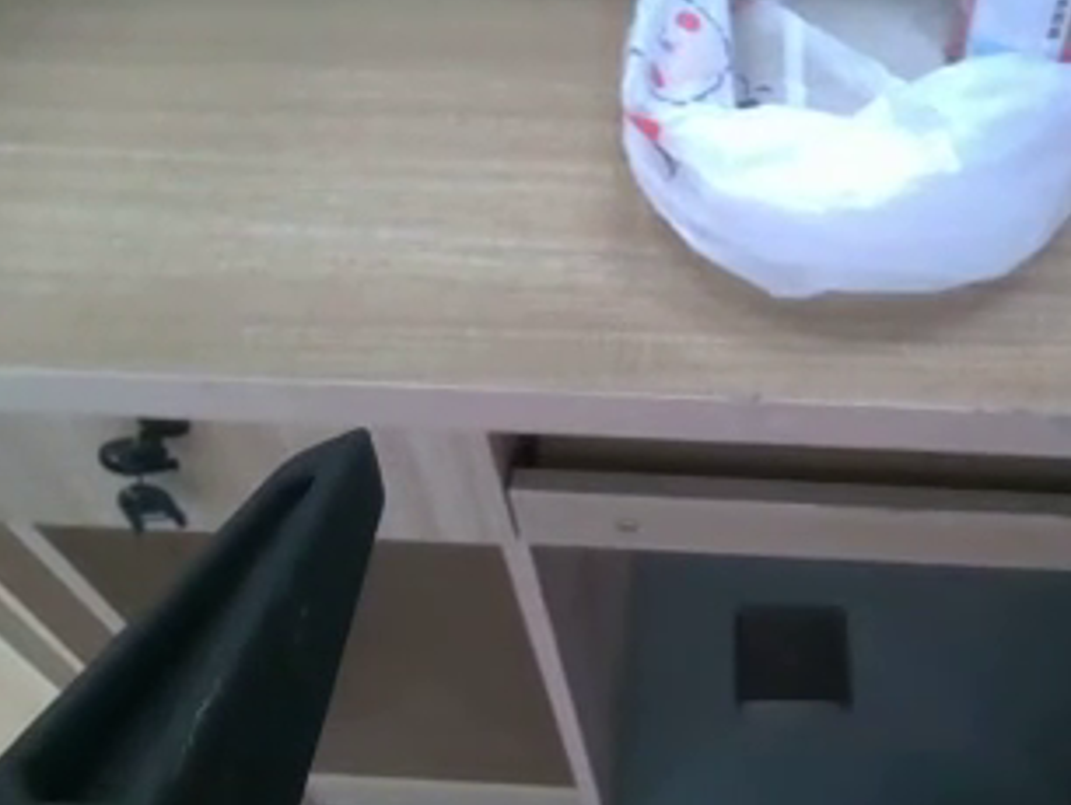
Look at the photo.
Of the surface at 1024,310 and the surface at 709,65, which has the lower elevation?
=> the surface at 1024,310
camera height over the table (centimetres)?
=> 36 cm
